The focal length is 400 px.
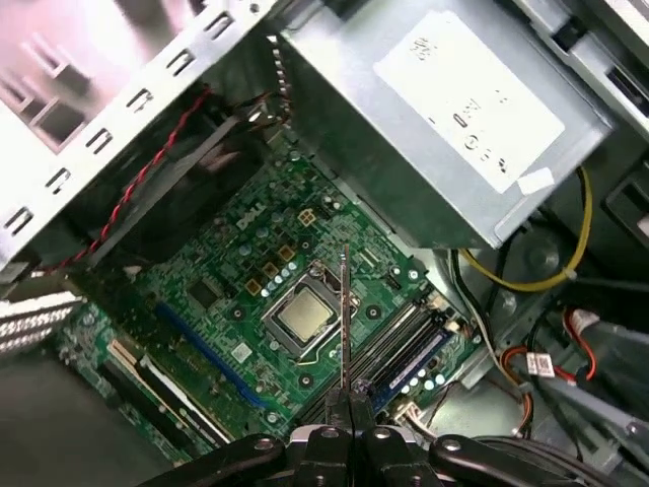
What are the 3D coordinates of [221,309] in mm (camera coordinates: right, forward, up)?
(-80, 315, -48)

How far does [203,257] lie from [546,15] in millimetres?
261

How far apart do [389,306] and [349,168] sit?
0.12 m

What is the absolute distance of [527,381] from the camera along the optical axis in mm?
296

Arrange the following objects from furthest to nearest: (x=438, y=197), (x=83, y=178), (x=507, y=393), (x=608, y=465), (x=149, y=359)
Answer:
(x=507, y=393) > (x=608, y=465) > (x=149, y=359) > (x=438, y=197) > (x=83, y=178)

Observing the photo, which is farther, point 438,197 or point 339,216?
point 339,216

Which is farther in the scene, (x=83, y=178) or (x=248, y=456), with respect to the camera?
(x=83, y=178)

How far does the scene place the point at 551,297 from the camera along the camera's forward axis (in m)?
0.33

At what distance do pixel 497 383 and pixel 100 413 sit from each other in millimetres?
315

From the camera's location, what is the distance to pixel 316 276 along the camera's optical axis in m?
0.31

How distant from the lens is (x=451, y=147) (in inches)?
6.96

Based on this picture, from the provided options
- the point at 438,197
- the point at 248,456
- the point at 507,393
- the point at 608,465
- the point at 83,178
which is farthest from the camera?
the point at 507,393

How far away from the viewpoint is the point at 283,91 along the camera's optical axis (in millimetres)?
243

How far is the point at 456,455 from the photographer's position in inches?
3.93

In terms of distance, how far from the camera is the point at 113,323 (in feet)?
0.79

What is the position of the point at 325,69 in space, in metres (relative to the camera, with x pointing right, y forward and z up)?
(0.001, 0.175, 0.079)

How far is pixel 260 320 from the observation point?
316 mm

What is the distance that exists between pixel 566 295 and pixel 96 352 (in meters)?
0.37

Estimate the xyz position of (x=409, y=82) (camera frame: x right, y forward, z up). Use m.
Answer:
(0.038, 0.176, 0.073)

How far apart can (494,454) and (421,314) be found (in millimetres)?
217

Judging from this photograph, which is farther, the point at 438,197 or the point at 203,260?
the point at 203,260

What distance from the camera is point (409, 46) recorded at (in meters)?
0.18

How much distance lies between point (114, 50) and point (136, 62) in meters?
0.02
